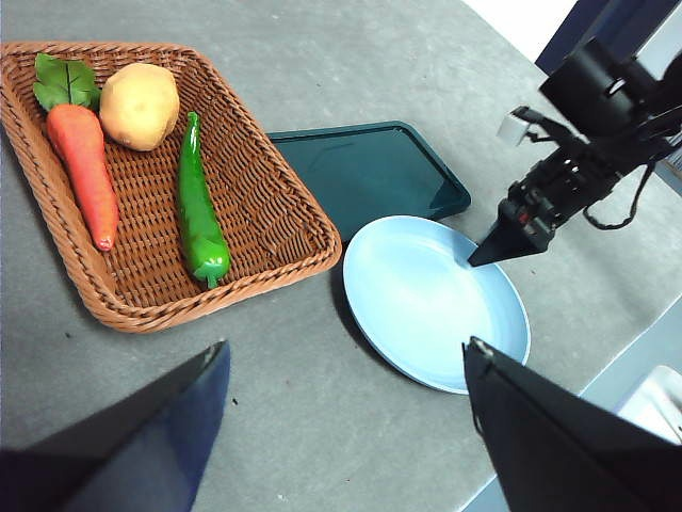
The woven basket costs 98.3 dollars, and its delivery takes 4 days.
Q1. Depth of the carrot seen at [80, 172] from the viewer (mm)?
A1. 372 mm

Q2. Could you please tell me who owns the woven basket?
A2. I'm sorry, but the photo doesn't show who owns the basket.

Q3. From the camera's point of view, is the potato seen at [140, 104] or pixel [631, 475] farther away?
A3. the potato seen at [140, 104]

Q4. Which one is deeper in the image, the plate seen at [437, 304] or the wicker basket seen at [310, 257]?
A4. the plate

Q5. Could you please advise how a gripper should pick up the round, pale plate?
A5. Grip it gently by the rim.

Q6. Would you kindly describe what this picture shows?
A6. A brown woven basket holding a few vegetable-like items sits on a grey surface beside a dark tray and a pale blue plate, with a black robotic gripper reaching in from the right.

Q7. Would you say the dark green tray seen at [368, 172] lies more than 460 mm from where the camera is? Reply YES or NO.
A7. YES

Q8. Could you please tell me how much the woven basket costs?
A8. The woven basket costs 98.3 dollars.

